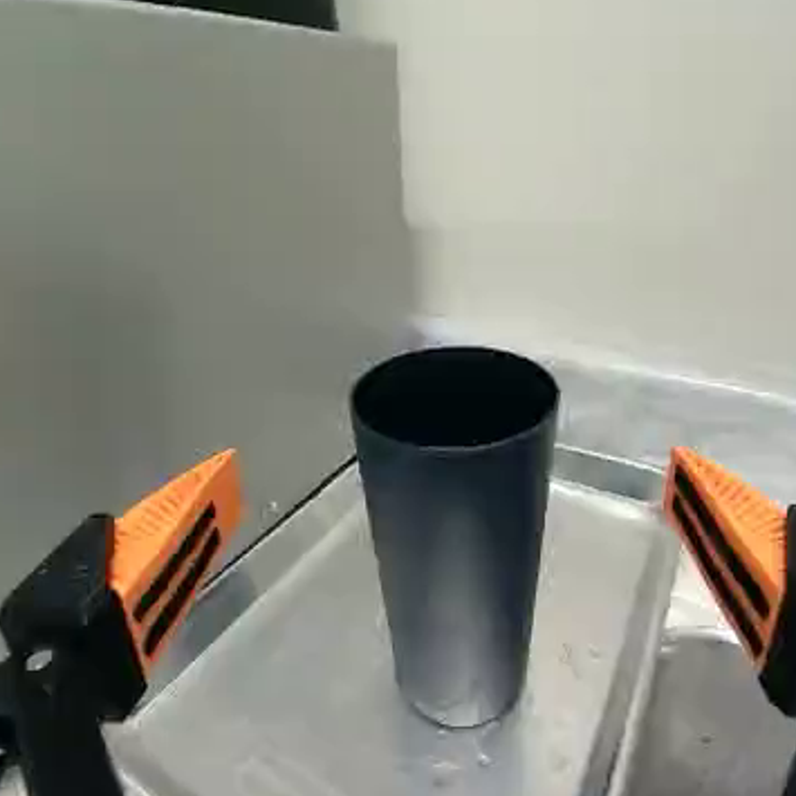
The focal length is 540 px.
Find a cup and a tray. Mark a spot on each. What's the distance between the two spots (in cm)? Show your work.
Cup: pixel (460, 566), depth ≈ 20.4 cm
Tray: pixel (274, 702), depth ≈ 27.4 cm
Gap in the image plane ≈ 13.8 cm
Depth gap = 27.4 - 20.4 = 7.0 cm
Distance = √(gap in the image plane² + depth gap²) = √(13.8² + 7.0²) = 15.5 cm
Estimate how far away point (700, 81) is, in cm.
35.1
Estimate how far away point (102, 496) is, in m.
0.241
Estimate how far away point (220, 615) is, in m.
0.309
